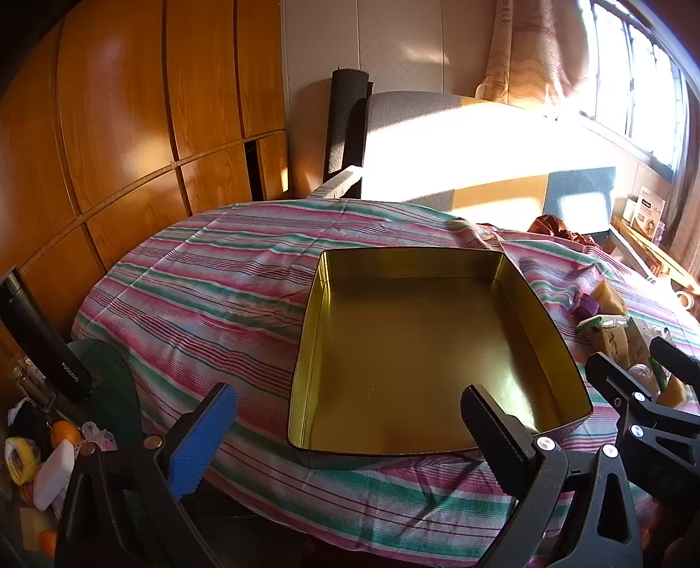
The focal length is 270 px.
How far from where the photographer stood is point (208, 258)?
0.481 metres

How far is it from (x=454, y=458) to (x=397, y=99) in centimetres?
115.6

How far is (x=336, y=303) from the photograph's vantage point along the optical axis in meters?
0.361

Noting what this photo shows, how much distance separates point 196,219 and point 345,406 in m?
0.688

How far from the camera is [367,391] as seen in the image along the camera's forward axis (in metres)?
0.259

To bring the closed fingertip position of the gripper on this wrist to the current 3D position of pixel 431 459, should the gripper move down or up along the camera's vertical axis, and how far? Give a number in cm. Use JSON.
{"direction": "down", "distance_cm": 8.5}

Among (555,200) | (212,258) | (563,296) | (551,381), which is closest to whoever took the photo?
(551,381)

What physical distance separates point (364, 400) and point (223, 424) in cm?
17.9

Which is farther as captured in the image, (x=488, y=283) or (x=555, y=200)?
(x=555, y=200)

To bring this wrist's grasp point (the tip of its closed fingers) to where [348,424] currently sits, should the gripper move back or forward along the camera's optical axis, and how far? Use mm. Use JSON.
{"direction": "forward", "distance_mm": 102}

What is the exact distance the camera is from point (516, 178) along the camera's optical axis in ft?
2.616

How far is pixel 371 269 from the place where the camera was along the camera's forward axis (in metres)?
0.391

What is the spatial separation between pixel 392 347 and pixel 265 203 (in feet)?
1.793

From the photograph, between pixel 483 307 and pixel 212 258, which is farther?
pixel 212 258

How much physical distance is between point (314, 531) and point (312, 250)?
0.423 metres

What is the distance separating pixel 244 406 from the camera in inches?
9.72

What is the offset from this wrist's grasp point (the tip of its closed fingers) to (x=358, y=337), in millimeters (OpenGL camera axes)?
(12, -2, -184)

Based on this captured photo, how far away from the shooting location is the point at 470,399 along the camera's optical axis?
9.6cm

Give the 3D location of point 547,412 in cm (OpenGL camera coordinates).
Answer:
(21.7, -11.6, -21.6)

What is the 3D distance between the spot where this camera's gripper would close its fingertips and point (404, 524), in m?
0.152

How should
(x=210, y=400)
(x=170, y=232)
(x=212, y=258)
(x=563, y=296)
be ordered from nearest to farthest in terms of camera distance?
(x=210, y=400), (x=563, y=296), (x=212, y=258), (x=170, y=232)

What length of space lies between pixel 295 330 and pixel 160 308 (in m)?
0.251

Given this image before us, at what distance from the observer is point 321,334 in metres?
0.316

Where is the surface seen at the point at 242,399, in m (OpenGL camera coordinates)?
(-0.110, -0.097, -0.252)

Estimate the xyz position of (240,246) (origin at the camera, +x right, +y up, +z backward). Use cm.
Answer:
(-21.8, 12.1, -50.7)

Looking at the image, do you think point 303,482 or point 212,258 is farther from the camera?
point 212,258

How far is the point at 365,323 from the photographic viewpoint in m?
0.331
